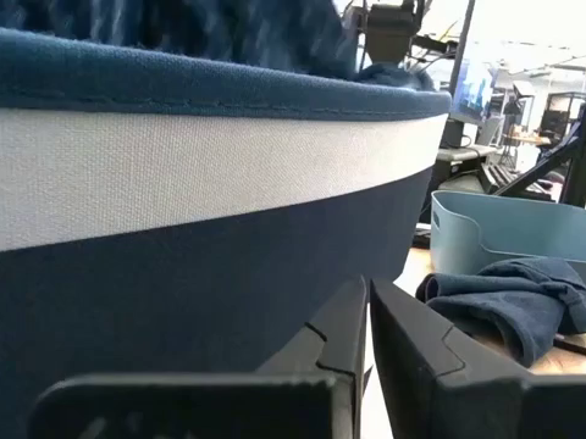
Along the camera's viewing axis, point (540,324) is 40 centimetres out.
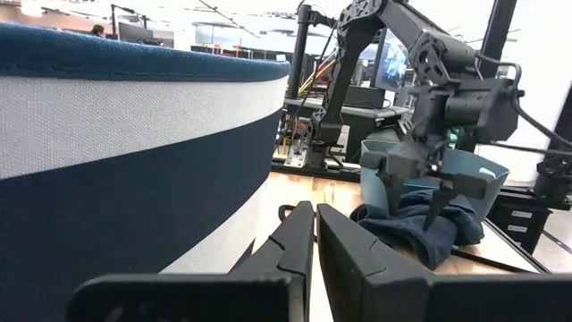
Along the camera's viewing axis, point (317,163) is 73 centimetres out.
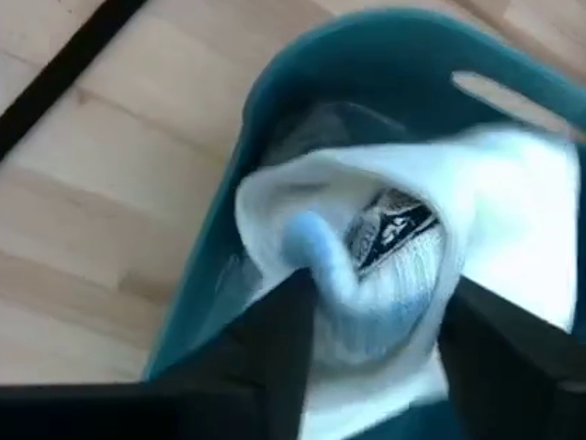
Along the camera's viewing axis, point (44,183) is 23 centimetres out.
